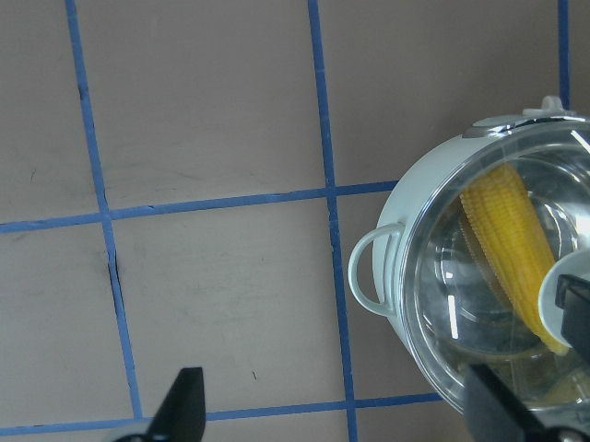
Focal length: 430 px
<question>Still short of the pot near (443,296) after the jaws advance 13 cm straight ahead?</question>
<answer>Yep</answer>
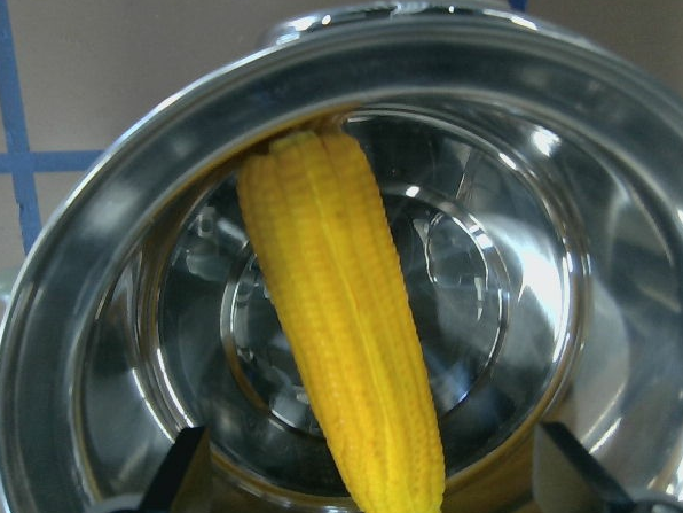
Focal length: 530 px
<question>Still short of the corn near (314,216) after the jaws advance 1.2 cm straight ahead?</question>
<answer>Yep</answer>
